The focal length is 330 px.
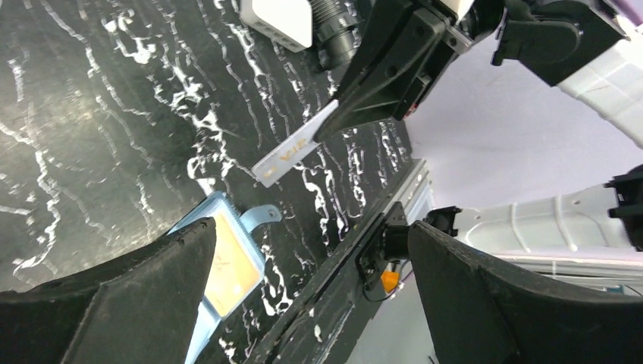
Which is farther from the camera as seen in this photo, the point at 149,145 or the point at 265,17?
the point at 265,17

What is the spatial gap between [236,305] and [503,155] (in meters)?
0.650

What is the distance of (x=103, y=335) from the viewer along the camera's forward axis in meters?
0.071

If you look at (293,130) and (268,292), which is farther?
(293,130)

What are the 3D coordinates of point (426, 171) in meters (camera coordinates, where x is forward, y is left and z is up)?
(0.815, -0.276, 0.033)

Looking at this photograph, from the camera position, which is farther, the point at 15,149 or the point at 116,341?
the point at 15,149

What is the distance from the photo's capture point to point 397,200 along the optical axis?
0.679m

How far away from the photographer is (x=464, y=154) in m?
0.753

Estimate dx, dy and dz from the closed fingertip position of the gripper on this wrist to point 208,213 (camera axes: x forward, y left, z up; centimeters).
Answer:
(16.0, 9.9, -0.9)

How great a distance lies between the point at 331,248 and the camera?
48.8 cm

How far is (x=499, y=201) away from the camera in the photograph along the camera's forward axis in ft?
2.502

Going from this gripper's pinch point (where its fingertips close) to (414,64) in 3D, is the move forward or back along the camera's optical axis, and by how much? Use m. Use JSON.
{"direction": "forward", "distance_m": 0.100}

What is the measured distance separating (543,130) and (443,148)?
0.654 feet

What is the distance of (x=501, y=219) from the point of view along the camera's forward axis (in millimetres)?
457

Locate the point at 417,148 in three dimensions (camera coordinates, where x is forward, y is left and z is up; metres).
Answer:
(0.803, -0.250, 0.091)

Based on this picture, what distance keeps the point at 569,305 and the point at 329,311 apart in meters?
0.452

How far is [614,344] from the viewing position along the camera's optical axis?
1.99 inches

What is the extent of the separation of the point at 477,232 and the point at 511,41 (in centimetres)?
28.8

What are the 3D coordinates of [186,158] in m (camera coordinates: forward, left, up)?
(0.315, 0.124, 0.025)

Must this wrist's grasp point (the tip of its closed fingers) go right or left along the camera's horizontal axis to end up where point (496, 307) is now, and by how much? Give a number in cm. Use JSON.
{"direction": "right", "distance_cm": 4.5}

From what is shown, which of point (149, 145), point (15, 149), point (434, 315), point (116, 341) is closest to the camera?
point (116, 341)

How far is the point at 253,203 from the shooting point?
37.5cm

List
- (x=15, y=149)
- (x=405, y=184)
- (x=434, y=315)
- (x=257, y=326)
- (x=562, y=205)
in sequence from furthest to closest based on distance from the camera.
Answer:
(x=405, y=184) > (x=562, y=205) > (x=257, y=326) > (x=15, y=149) > (x=434, y=315)

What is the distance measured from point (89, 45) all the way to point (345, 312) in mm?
455

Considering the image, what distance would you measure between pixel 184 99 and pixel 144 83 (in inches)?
1.52

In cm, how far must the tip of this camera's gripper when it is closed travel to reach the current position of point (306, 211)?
30.1

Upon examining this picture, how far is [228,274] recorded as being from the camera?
318 millimetres
